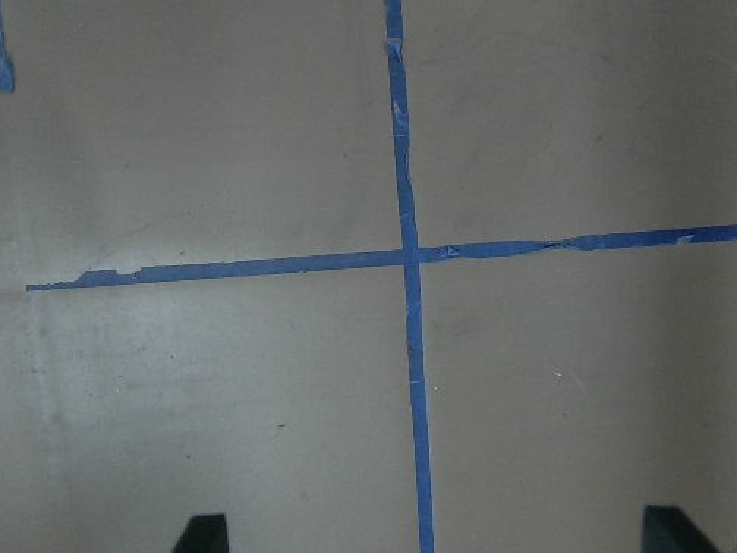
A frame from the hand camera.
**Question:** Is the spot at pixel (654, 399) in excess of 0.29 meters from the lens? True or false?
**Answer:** True

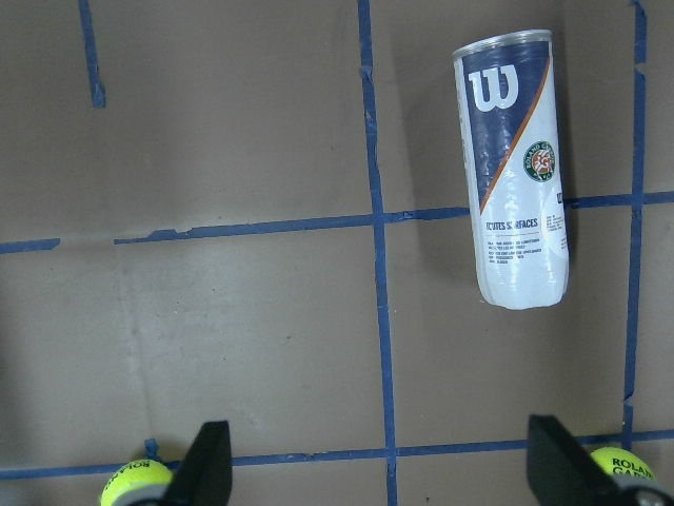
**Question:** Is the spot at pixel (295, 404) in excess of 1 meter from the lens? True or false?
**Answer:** False

